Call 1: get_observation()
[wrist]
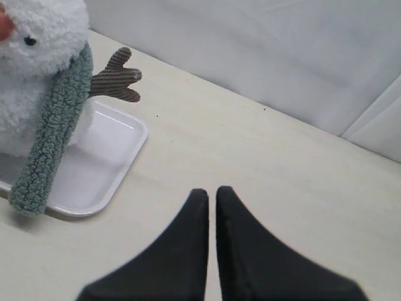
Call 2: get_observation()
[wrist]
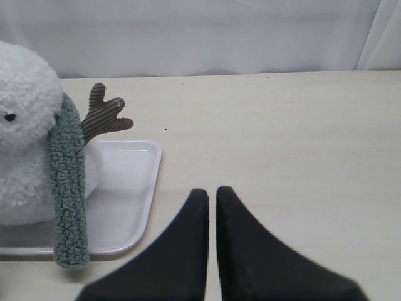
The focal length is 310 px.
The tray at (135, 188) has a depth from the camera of 40 cm.
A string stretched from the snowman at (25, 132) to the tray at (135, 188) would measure 16 cm.
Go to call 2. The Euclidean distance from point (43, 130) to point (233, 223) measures 25 cm.
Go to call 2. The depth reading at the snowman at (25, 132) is 27 cm.
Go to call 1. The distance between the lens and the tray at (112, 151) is 40 cm.
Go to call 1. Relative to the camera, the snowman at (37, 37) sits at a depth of 25 cm.
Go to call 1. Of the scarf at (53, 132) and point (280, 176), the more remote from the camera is point (280, 176).
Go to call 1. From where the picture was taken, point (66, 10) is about 26 cm away.
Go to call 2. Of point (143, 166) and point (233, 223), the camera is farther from point (143, 166).
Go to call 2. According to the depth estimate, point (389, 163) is 43 cm from the camera.
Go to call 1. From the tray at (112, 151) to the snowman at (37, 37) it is 18 cm.
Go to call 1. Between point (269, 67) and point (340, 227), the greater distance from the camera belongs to point (269, 67).
